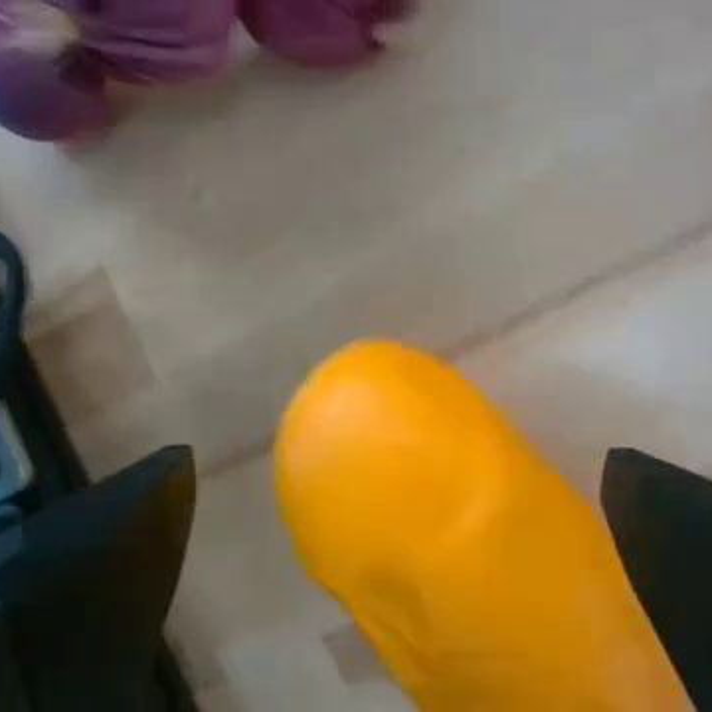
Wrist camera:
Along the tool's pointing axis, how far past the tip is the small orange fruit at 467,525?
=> 17mm.
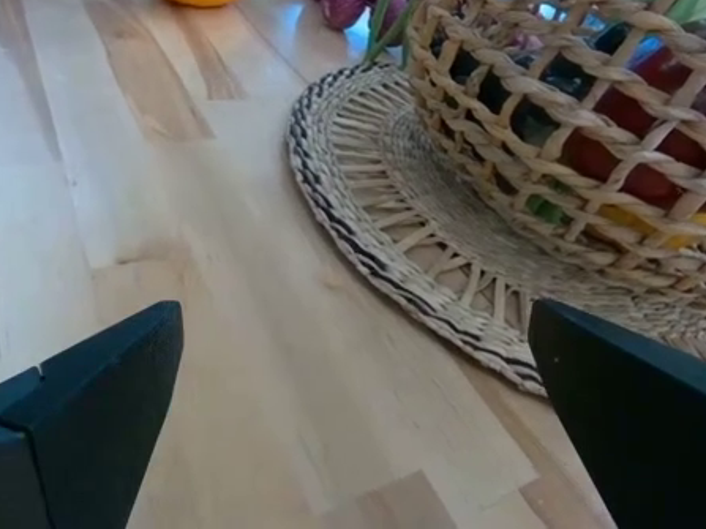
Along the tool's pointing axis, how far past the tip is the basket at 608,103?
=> 115mm.
